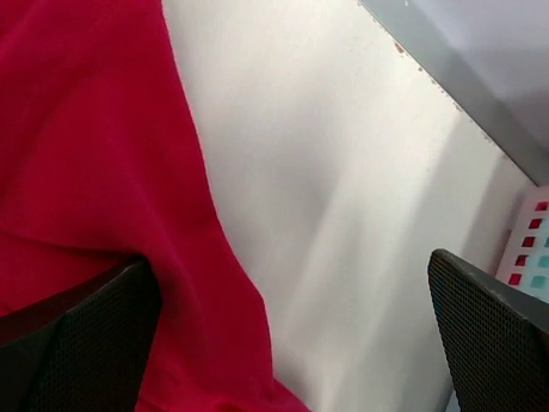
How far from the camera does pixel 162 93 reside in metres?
0.141

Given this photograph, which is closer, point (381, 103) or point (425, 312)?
point (381, 103)

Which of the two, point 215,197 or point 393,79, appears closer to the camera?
point 215,197

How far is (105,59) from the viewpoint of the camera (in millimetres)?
133

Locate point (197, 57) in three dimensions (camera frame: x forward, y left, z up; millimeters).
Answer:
(158, 26, 50)

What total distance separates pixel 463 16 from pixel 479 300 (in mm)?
164

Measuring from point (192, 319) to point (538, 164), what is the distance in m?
0.252

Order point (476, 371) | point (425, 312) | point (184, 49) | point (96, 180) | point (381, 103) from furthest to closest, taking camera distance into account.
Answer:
point (425, 312), point (381, 103), point (184, 49), point (96, 180), point (476, 371)

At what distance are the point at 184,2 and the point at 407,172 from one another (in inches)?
4.67

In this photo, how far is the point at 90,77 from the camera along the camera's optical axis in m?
0.132

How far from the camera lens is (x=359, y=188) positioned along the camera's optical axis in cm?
19.7

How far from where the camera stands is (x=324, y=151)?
187 mm

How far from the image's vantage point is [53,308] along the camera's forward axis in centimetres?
9.7

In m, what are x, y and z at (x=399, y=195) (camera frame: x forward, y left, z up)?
(0.209, -0.057, 0.005)

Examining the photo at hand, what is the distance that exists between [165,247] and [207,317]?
28mm

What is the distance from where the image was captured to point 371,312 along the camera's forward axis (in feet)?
0.675

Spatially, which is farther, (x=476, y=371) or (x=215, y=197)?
(x=215, y=197)

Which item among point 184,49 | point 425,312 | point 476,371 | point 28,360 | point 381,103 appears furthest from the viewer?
point 425,312

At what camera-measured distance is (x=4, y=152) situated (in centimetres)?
12.5

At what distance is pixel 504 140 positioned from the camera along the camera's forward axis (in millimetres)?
270

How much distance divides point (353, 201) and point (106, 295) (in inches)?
4.56

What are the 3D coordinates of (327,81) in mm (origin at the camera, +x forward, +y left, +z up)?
(186, -21, 50)

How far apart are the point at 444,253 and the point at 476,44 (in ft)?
0.472
